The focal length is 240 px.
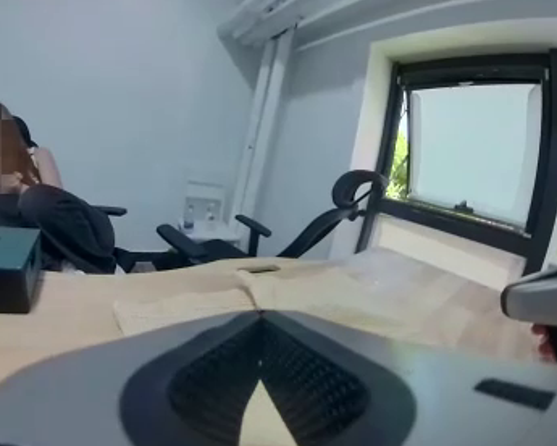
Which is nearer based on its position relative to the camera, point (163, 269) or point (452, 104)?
point (163, 269)

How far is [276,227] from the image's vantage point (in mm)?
1748

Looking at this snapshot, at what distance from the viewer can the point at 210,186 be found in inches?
75.36

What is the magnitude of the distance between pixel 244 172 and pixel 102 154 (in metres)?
1.013

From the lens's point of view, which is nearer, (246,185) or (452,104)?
(452,104)

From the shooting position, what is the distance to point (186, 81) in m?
1.547

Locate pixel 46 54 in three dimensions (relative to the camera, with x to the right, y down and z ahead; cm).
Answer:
(-145.6, -103.0, 90.4)

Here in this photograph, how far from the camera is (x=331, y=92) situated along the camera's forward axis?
1370 millimetres

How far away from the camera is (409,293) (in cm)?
58.9

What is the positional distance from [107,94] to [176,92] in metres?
0.499

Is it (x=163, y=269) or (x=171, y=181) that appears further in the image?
(x=171, y=181)

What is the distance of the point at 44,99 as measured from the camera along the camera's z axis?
100.1 cm

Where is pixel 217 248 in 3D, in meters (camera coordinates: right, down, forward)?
(-0.342, 0.144, 1.336)

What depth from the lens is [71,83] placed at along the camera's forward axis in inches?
42.45

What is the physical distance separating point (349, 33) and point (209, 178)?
1471mm

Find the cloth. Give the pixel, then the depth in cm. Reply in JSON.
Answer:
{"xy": [368, 286], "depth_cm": 59.0}

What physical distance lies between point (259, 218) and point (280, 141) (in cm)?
62.2

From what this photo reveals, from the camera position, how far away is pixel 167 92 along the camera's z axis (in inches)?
58.65
